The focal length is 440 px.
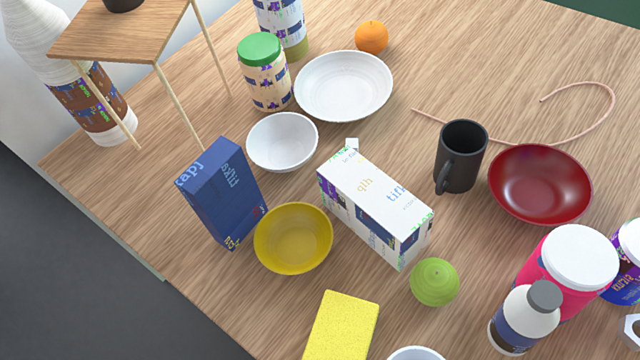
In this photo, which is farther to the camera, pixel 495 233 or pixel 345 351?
pixel 495 233

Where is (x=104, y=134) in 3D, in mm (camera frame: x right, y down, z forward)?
(-383, -81, 788)

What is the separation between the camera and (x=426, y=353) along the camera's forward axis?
486 mm

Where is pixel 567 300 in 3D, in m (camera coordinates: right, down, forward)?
(0.266, 0.129, 0.476)

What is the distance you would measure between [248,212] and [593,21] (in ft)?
2.449

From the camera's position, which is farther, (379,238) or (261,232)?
(261,232)

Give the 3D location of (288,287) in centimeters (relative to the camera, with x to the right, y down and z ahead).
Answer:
(-4.5, 15.2, 62.8)

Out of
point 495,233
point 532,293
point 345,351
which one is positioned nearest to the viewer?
point 532,293

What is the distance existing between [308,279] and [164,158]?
1.154ft

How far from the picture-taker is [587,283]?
44.7cm

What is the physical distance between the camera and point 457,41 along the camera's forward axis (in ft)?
2.831

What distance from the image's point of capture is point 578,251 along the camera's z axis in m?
0.466

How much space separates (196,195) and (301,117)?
0.898ft

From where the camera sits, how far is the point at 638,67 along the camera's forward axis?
2.539ft

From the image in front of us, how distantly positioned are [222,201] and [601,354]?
50.6cm

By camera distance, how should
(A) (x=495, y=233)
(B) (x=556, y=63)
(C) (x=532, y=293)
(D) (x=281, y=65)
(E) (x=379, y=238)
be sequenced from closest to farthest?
(C) (x=532, y=293)
(E) (x=379, y=238)
(A) (x=495, y=233)
(D) (x=281, y=65)
(B) (x=556, y=63)

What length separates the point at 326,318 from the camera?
568 millimetres

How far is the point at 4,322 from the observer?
4.386 ft

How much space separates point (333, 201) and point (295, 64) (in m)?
0.358

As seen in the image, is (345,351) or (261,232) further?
(261,232)

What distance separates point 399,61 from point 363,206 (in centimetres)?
39.3

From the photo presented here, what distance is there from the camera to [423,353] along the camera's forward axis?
48.9 cm

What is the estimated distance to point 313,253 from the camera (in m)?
0.648
